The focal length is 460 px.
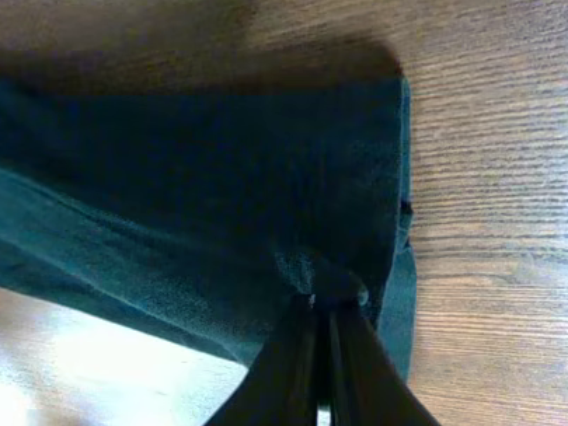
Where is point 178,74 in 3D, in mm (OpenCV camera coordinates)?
(-39, -52, 175)

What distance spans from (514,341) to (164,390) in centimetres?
24.4

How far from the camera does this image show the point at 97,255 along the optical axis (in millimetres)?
240

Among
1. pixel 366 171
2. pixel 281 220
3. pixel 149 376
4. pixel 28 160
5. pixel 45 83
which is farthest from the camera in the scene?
pixel 149 376

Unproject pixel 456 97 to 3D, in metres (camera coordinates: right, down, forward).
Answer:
(0.054, -0.036, 0.136)

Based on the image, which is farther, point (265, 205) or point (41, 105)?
point (41, 105)

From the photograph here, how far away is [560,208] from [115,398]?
35.6 cm

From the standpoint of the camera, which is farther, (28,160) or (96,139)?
(28,160)

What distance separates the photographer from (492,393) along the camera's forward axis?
0.200 m

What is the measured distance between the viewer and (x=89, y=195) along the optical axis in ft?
0.735

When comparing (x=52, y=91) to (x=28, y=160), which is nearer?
(x=52, y=91)

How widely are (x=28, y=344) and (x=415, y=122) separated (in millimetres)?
364

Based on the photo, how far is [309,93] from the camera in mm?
155

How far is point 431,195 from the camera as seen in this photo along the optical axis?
0.521 feet

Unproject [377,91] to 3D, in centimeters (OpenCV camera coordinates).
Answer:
(3.0, -3.9, 14.3)

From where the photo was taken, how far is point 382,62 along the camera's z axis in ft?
0.460

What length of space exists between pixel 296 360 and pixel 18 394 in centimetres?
48.9

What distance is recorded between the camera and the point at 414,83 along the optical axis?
0.140 meters

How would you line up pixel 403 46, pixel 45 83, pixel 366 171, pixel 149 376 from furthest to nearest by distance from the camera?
pixel 149 376
pixel 45 83
pixel 366 171
pixel 403 46

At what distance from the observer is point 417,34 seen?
0.431 feet

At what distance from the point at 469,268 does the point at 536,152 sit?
0.053m

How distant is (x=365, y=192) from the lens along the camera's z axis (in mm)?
160

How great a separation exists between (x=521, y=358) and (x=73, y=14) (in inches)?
8.88
